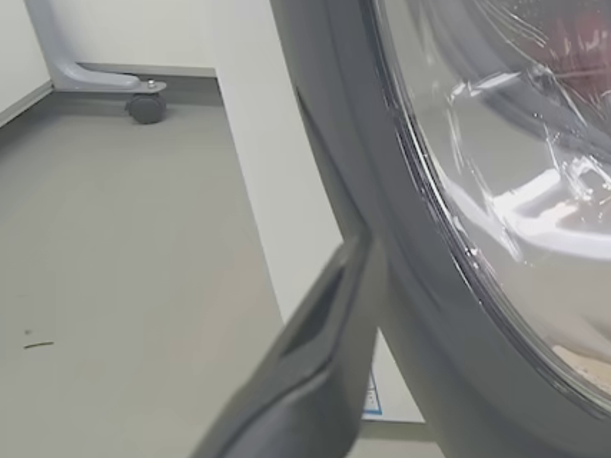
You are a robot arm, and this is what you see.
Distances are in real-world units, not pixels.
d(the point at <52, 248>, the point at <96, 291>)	7.8 cm
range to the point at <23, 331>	68.8 cm
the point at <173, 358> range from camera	66.1 cm
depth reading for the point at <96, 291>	72.3 cm
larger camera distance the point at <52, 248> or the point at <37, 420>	the point at <52, 248>
